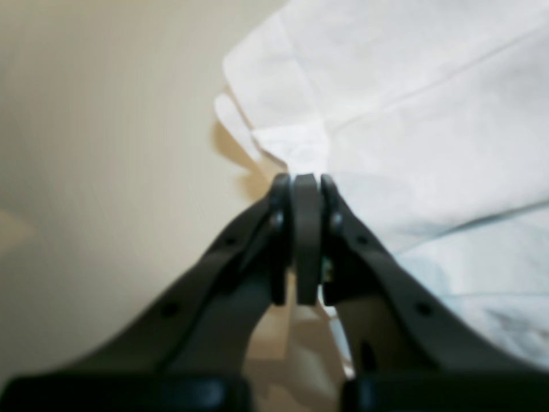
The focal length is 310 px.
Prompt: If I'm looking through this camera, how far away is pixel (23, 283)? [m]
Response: I'd estimate 0.328 m.

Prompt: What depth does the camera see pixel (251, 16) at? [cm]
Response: Around 14.6 cm.

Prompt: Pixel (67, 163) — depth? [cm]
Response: I'd estimate 25.7 cm.

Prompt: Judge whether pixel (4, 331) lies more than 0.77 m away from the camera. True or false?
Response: false

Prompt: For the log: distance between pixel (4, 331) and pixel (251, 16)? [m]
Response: Straight line: 0.426 m.

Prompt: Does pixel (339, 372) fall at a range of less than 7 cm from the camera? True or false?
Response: false

